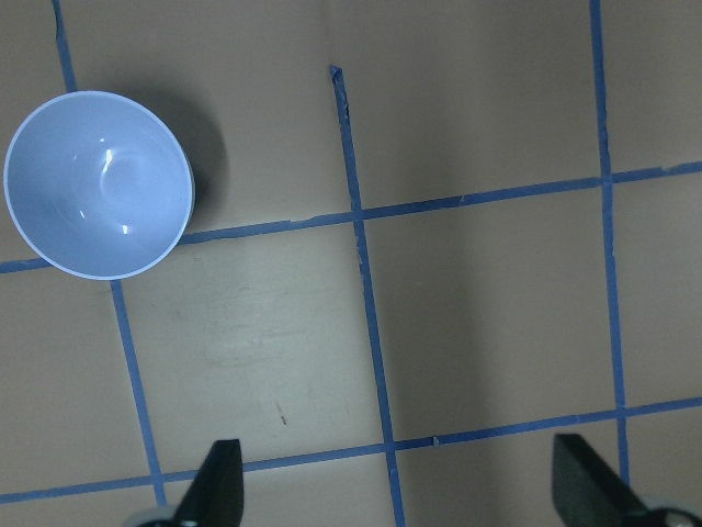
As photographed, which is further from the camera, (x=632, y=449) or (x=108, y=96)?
(x=632, y=449)

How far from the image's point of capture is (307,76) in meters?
0.466

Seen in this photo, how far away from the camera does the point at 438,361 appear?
1.672ft

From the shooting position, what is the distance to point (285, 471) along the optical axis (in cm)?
52.4

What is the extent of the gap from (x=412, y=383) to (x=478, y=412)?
0.244 ft

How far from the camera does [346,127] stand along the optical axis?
474 mm

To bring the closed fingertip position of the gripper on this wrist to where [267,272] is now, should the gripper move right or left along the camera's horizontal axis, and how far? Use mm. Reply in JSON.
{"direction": "left", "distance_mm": 97}

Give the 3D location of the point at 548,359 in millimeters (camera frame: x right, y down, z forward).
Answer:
(196, 94, 512)

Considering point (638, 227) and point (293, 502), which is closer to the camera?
point (638, 227)

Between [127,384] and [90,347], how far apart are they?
0.169ft

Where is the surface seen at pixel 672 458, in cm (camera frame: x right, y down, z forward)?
(33.2, 20.1, 52.8)

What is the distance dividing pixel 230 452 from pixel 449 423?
420mm

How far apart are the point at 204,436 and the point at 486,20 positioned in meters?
0.484

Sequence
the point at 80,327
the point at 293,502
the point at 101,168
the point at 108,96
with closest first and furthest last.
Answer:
the point at 108,96, the point at 101,168, the point at 80,327, the point at 293,502

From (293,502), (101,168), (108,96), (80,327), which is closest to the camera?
(108,96)

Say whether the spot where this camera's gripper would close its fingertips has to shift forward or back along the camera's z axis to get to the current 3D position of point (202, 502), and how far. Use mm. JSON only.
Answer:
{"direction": "back", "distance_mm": 47}

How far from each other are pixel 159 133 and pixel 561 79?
36.2 centimetres

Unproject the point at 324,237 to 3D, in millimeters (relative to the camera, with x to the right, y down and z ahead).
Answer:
(-29, -27, 489)

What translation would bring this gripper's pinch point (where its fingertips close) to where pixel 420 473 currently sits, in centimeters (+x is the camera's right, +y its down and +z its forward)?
(5.7, 15.8, 36.8)

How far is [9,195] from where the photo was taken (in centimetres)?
40.7

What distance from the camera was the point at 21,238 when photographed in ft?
1.582

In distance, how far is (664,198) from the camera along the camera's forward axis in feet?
1.596

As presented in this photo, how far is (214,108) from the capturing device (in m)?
0.469

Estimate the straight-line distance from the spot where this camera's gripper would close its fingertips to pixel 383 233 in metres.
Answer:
0.341

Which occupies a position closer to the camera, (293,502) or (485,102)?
(485,102)

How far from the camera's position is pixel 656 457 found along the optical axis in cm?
52.7

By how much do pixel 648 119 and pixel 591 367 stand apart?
245mm
